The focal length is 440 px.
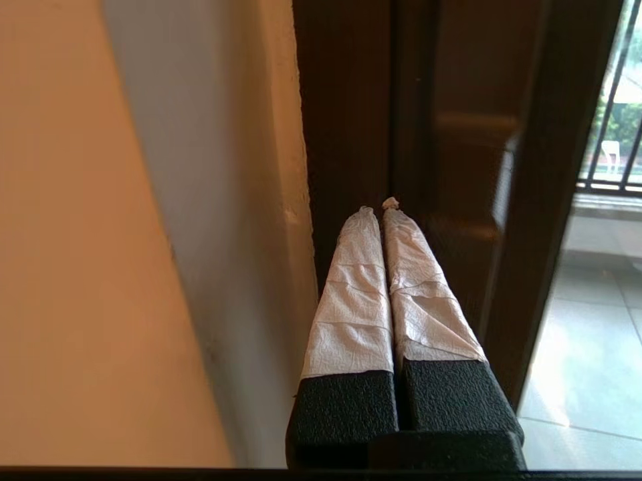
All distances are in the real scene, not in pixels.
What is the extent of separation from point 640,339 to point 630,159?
0.762 metres

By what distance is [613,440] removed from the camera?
1.191 metres

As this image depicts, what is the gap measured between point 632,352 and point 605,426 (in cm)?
38.2

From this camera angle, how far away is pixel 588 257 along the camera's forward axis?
6.173 feet

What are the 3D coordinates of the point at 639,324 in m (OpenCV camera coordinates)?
(1.223, 0.322, 1.582)

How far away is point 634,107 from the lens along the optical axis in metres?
1.650

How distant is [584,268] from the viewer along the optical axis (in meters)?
1.901

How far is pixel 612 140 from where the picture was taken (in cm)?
174.3

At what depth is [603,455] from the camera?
3.788 ft

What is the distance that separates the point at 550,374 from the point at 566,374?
0.176 ft

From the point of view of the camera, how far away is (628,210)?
5.698 ft

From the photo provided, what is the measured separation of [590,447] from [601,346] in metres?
0.453

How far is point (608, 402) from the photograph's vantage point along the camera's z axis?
130.1cm

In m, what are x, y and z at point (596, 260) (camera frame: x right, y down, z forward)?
(1.240, 0.092, 1.877)

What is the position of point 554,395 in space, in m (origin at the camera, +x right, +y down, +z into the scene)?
(0.751, 0.499, 1.340)

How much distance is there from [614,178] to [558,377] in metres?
0.982

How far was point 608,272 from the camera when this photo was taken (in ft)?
6.136
